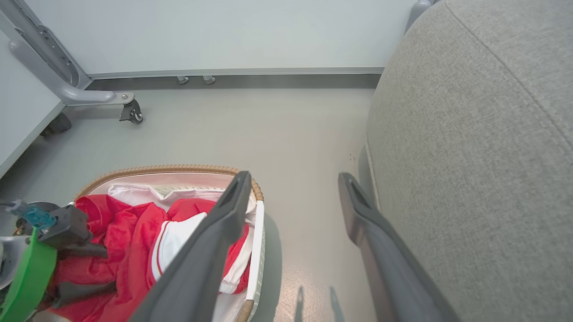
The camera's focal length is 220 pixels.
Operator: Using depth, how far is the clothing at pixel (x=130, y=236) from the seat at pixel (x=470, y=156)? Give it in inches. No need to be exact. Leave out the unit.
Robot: 15
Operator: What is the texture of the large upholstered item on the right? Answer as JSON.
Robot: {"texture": "woven fabric"}
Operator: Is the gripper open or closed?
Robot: Open
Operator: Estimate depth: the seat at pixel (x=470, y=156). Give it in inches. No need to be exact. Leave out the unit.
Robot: 6
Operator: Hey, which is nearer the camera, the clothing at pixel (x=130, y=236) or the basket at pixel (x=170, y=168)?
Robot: clothing
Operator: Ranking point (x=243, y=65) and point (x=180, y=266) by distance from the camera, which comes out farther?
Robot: point (x=243, y=65)
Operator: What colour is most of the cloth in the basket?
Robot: Most of the cloth in the basket is red.
